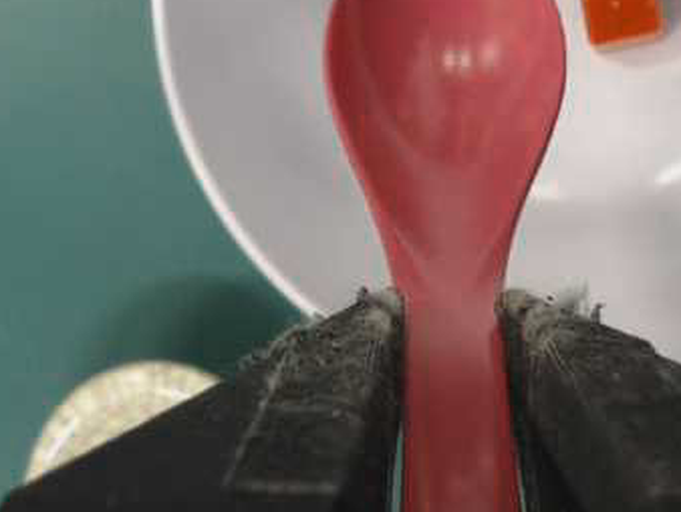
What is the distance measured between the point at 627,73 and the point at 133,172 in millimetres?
120

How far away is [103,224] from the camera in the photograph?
0.322m

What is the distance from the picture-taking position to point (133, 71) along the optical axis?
1.051 feet

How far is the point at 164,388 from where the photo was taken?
0.935 feet

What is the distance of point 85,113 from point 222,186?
0.300ft

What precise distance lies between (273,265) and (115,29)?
107 mm

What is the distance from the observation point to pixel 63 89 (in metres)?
0.325

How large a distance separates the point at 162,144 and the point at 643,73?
0.380 feet

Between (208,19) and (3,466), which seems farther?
(3,466)

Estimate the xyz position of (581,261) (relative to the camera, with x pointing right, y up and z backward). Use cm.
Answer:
(4.9, -0.1, -26.5)

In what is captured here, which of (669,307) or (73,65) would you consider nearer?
(669,307)

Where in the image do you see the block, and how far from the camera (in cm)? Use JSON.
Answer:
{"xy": [621, 7], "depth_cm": 26.5}

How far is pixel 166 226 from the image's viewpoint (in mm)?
318

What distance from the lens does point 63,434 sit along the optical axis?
0.957ft

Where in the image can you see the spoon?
(446, 65)

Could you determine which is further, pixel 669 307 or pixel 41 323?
pixel 41 323

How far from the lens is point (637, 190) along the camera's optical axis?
27.4 cm

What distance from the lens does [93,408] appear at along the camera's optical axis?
29.0 cm

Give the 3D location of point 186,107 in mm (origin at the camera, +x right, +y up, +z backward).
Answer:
(-29, 28, -246)
